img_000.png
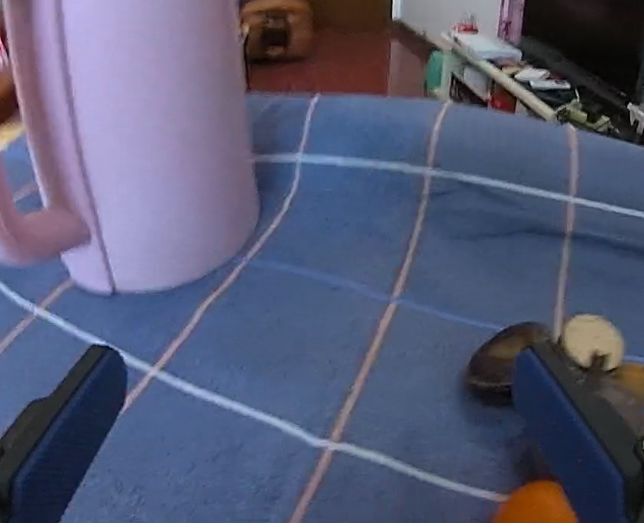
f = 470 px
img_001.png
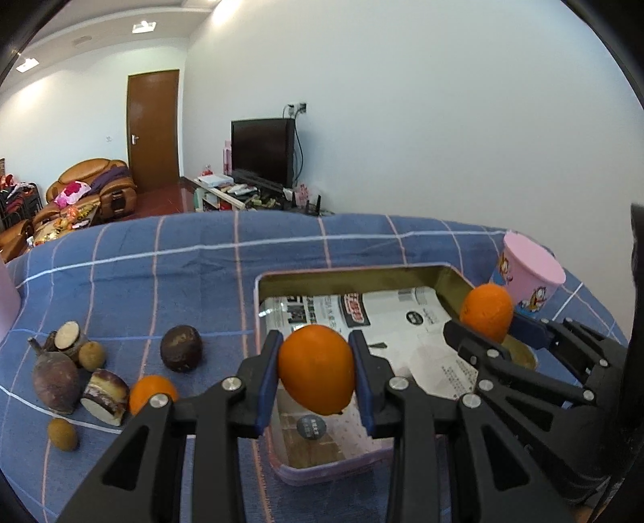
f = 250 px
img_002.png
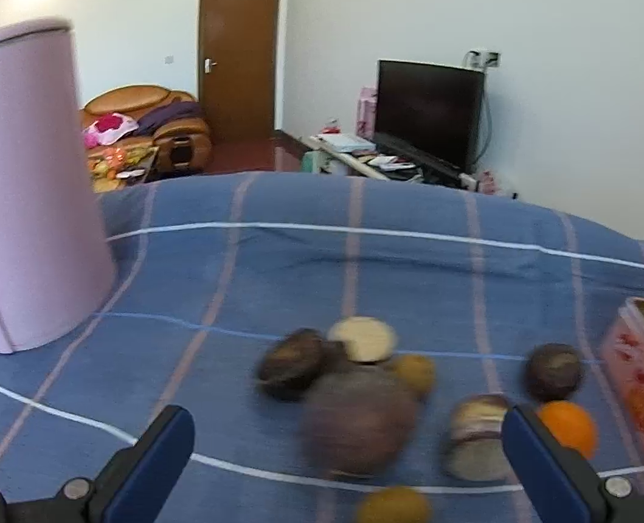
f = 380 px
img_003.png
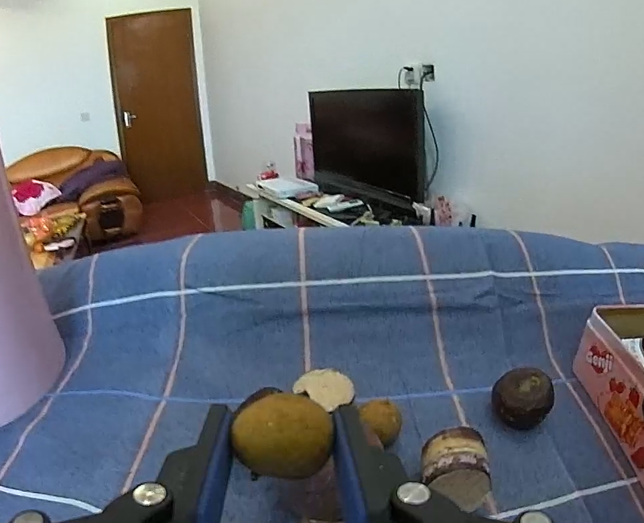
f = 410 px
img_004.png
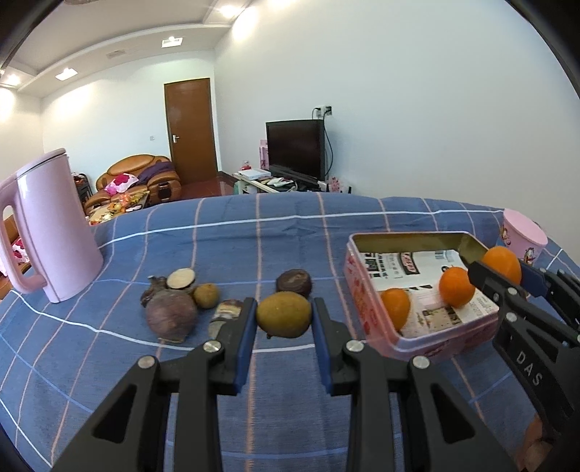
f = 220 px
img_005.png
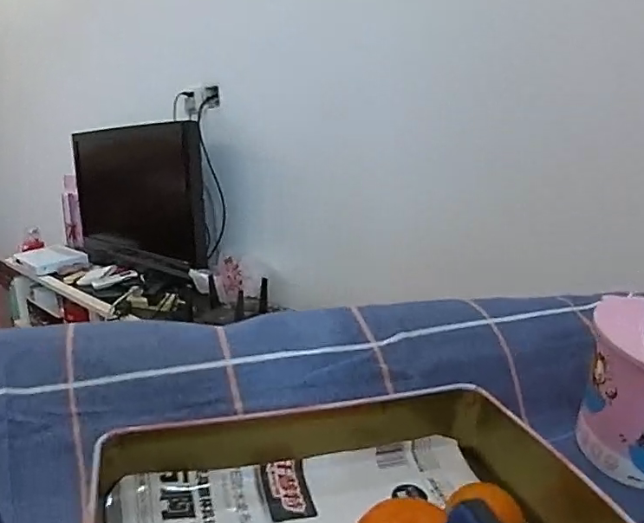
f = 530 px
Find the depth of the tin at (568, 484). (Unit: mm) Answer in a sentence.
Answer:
The estimated depth of the tin at (568, 484) from the camera is 204 mm.
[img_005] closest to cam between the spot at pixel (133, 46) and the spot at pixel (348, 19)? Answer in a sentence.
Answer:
From the camera's viewpoint, the closer of the spot at pixel (133, 46) and the spot at pixel (348, 19) is the spot at pixel (348, 19).
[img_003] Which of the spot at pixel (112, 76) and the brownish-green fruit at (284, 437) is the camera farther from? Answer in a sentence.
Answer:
Ranking the spot at pixel (112, 76) and the brownish-green fruit at (284, 437) by depth, the farther comes out as the spot at pixel (112, 76).
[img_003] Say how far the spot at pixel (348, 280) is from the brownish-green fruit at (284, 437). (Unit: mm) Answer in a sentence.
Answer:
As the crow flies, the spot at pixel (348, 280) to the brownish-green fruit at (284, 437) is 198 mm.
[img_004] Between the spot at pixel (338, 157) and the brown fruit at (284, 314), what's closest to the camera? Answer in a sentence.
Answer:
Of the spot at pixel (338, 157) and the brown fruit at (284, 314), the camera is closer to the brown fruit at (284, 314).
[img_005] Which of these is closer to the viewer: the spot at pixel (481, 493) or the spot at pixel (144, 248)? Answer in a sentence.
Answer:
Of the spot at pixel (144, 248) and the spot at pixel (481, 493), the one nearer the lens is the spot at pixel (481, 493).
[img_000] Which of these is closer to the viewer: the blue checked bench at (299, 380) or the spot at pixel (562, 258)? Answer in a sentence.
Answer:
Comparing the blue checked bench at (299, 380) with the spot at pixel (562, 258), the nearer to the camera is the blue checked bench at (299, 380).
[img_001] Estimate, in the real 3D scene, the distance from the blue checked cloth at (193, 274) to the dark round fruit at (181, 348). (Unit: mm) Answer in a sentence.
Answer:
The actual distance between the blue checked cloth at (193, 274) and the dark round fruit at (181, 348) is close to 87 mm.
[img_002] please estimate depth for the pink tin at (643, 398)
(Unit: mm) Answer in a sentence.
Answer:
The photo places the pink tin at (643, 398) at a depth of 153 mm.
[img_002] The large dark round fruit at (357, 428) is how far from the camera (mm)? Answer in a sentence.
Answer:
The large dark round fruit at (357, 428) appears at a camera distance of 130 mm.
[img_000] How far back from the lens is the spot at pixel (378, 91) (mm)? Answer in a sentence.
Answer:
As far as I can tell, the spot at pixel (378, 91) is 2642 mm from the camera.
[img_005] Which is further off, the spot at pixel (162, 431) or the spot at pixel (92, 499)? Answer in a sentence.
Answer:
Between the spot at pixel (162, 431) and the spot at pixel (92, 499), the object deeper in the scene is the spot at pixel (162, 431).
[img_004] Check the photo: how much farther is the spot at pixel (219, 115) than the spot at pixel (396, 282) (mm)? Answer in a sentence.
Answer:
From the camera, the spot at pixel (219, 115) is more distant than the spot at pixel (396, 282) by 3154 mm.
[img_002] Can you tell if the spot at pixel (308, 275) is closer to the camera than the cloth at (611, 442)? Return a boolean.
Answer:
false
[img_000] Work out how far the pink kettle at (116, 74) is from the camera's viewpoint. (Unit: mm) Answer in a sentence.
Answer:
The depth of the pink kettle at (116, 74) is 178 mm.
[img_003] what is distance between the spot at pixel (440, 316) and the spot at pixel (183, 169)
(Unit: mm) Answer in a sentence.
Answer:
The distance of the spot at pixel (440, 316) from the spot at pixel (183, 169) is about 4199 mm.
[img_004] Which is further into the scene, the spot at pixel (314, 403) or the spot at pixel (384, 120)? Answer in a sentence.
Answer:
Comparing the spot at pixel (384, 120) and the spot at pixel (314, 403), the more distant object is the spot at pixel (384, 120).
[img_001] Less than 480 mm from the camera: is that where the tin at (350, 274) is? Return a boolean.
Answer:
true
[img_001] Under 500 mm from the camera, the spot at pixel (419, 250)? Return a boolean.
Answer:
true
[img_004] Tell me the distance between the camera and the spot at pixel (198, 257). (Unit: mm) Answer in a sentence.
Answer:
The spot at pixel (198, 257) lies at roughly 281 mm from the camera.
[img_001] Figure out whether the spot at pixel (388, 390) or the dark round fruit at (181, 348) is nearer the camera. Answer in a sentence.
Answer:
Of the dark round fruit at (181, 348) and the spot at pixel (388, 390), nearest the camera position is the spot at pixel (388, 390).
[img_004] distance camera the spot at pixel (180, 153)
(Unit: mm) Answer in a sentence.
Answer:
The z-distance from the camera to the spot at pixel (180, 153) is 3525 mm.
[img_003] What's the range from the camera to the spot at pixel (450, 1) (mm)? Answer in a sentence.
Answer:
The distance from the camera to the spot at pixel (450, 1) is 1296 mm.
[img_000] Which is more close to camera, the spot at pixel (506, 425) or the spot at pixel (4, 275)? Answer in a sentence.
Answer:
Between the spot at pixel (506, 425) and the spot at pixel (4, 275), the one that comes first in depth is the spot at pixel (506, 425).
